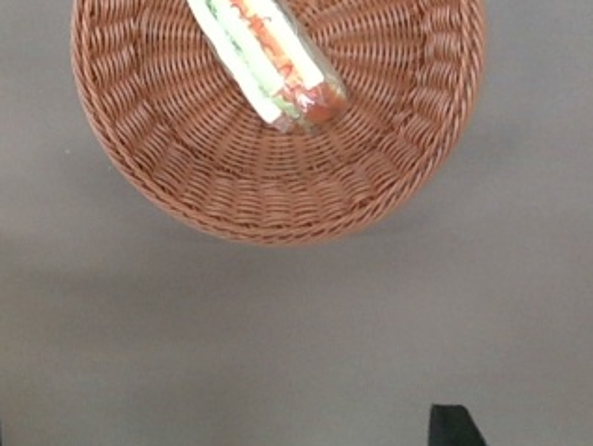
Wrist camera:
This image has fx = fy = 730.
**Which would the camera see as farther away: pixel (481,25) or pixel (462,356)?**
Pixel (462,356)

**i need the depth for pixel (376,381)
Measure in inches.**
Approximately 25.7 inches

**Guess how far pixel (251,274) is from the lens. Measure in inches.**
Approximately 24.5 inches

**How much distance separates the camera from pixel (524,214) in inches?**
Approximately 23.7 inches

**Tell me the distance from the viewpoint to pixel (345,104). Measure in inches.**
Approximately 21.9 inches

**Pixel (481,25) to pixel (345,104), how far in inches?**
Approximately 4.6 inches

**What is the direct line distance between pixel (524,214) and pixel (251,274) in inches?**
Approximately 9.1 inches

